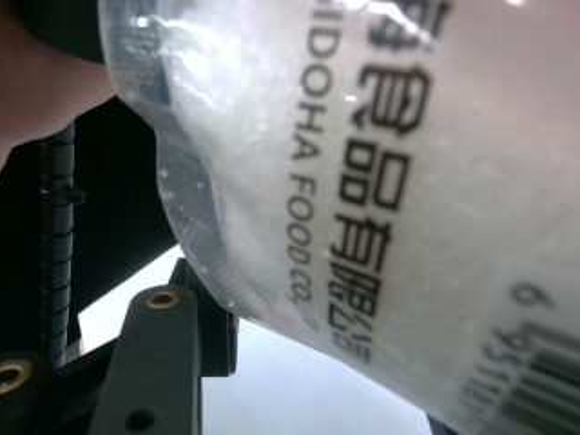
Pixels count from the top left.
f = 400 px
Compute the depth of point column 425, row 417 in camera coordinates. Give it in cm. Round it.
21 centimeters
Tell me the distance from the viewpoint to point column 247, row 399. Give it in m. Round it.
0.25 meters
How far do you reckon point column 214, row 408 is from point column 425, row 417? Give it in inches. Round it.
5 inches
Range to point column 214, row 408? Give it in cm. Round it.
26 centimeters
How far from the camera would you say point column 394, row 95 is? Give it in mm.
50 millimeters
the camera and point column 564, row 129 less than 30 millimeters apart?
No
